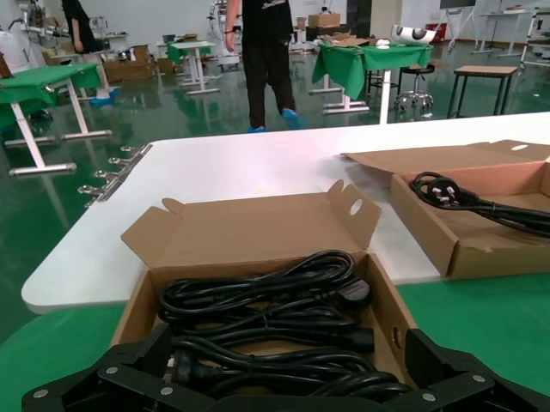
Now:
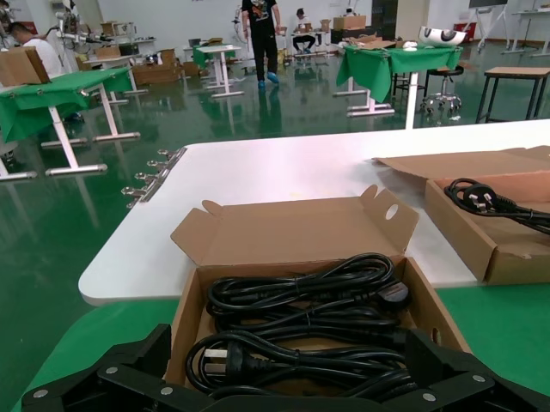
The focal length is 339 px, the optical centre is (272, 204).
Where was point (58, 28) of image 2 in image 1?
[22, 21]
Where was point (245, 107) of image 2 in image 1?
[221, 105]
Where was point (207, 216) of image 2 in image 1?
[167, 215]
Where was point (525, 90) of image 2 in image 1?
[492, 88]
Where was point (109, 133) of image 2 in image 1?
[79, 131]
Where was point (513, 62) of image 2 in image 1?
[481, 61]
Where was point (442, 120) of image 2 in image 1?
[414, 117]
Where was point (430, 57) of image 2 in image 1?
[402, 55]
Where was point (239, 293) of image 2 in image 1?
[193, 296]
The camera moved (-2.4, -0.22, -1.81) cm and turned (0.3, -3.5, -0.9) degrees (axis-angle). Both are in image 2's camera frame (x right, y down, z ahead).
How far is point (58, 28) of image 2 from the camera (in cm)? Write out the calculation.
Same point in image 1: (22, 21)
Lens distortion: small
With the camera's turn undone = (22, 21) rotated by (-0.3, 3.5, 0.9) degrees = (56, 27)
Parallax in x = 56 - 58 = -2 px, too small to triangulate
Depth ≈ 481.1 cm
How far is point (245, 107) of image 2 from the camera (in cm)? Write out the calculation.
Same point in image 1: (221, 105)
Lens distortion: small
With the camera's turn undone = (221, 105) rotated by (-0.3, 3.5, 0.9) degrees = (244, 107)
Parallax in x = 244 - 245 = -1 px, too small to triangulate
Depth ≈ 445.0 cm
